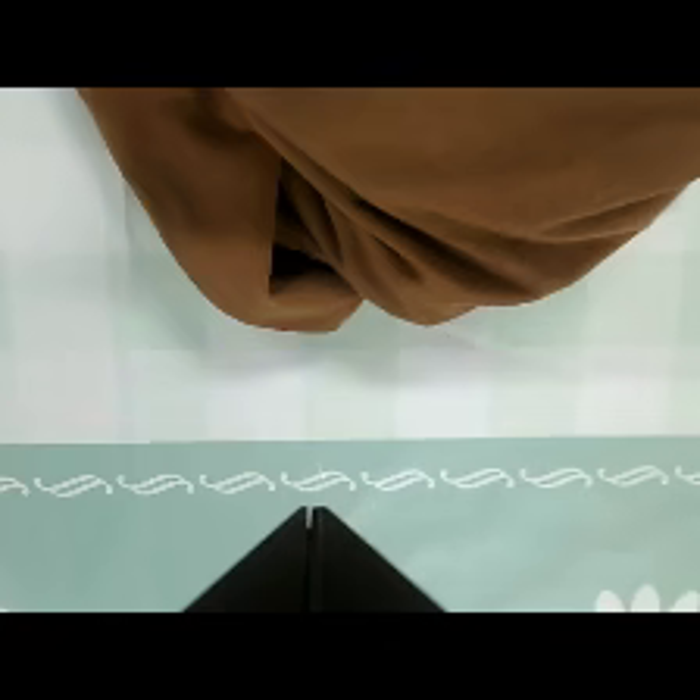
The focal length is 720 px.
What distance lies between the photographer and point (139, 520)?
325mm

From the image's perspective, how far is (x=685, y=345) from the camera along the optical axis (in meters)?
0.316

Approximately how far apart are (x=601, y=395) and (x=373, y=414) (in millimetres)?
102

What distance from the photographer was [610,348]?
315 millimetres

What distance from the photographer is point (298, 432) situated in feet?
1.042

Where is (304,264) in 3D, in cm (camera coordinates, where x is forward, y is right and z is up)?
(29.1, 0.0, 5.1)

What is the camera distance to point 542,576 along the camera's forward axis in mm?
341

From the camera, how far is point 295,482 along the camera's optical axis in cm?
32.4

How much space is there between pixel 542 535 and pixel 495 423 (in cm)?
6.1

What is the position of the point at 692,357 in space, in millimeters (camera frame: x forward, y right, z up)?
(318, 171, 14)

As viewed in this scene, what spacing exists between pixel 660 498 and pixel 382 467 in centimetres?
13.1

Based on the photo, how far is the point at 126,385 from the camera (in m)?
0.308

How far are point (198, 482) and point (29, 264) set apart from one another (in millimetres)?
117

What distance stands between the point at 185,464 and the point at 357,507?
0.081 m

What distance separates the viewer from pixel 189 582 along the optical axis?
334 mm

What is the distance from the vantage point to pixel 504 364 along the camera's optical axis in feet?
1.030

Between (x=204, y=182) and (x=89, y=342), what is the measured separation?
0.085m

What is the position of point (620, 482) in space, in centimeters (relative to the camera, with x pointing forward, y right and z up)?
(33.1, 14.6, -4.3)
